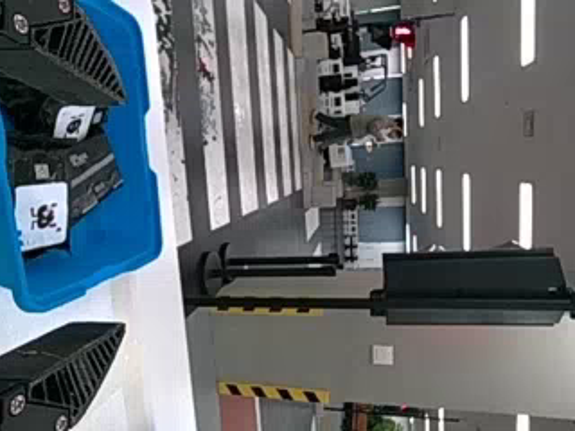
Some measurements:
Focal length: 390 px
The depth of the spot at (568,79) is 126.5 in.
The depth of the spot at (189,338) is 94.4 in.
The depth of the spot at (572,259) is 127.5 in.
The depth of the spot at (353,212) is 423.8 in.
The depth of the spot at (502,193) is 185.4 in.
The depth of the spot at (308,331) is 102.2 in.
